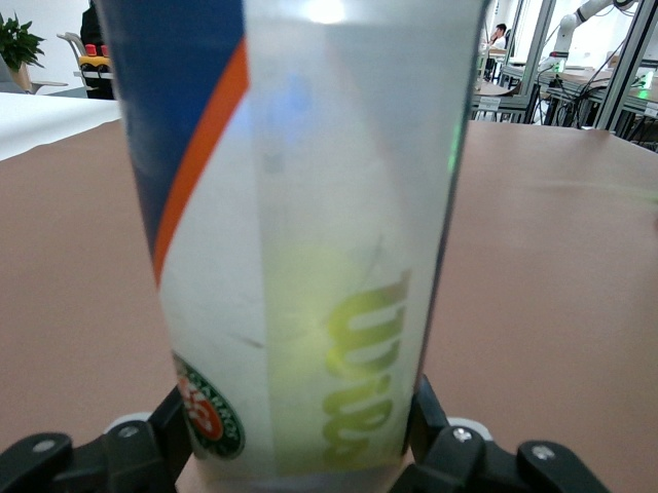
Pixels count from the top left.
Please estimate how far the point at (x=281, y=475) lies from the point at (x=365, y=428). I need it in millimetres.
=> 25 millimetres
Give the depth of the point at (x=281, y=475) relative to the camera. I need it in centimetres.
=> 10.1 centimetres
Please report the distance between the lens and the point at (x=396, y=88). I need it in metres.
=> 0.064 metres
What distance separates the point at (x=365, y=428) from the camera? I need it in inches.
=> 3.9 inches
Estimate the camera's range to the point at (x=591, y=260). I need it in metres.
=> 0.413 metres
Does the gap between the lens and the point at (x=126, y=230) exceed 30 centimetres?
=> Yes
